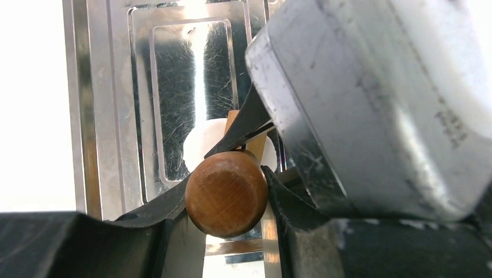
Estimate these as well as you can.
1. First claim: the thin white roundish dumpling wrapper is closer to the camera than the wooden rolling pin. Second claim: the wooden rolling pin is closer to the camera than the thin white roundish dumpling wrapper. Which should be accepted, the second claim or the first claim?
the second claim
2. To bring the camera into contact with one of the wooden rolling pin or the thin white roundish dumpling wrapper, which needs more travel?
the thin white roundish dumpling wrapper
